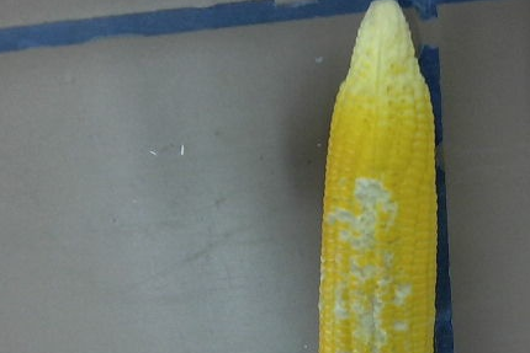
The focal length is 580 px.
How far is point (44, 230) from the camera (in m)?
0.28
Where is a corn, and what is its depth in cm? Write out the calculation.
Location: (380, 191)
Opposite edges: (323, 213), (435, 217)
Size in pixels = √((435 − 323)² + (217 − 213)²) = 112 px
Physical size ≈ 4.6 cm
Depth = focal length × physical size ÷ size in pixels = 580 × 4.6 ÷ 112 = 23.8 cm
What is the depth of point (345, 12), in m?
0.25
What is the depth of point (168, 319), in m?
0.30
